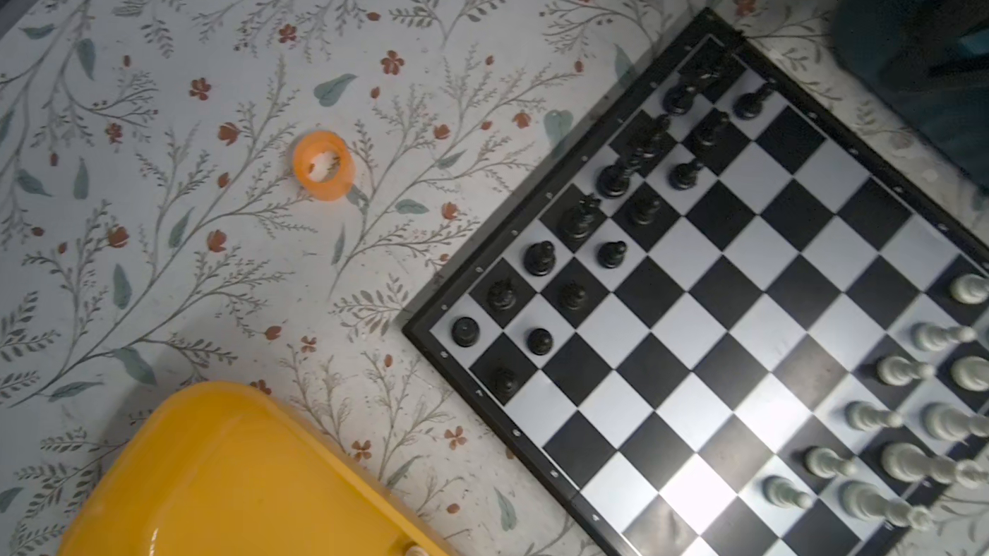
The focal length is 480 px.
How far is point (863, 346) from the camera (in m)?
0.281
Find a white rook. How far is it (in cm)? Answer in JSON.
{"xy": [949, 425], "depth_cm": 26.4}
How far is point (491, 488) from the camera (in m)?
0.305
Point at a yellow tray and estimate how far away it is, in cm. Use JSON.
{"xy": [229, 498], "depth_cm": 31.4}
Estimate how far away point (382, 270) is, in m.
0.325
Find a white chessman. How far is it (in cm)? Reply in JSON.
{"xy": [972, 290], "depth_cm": 27.2}
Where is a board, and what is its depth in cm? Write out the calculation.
Pixel: (784, 269)
Endpoints: (572, 515), (893, 169)
Size in the image = sqrt((893 - 572)^2 + (515 - 169)^2) = 472 px
Real size ≈ 27.8 cm
Depth = focal length * real size / size in the image = 480 * 27.8 / 472 = 28.3 cm
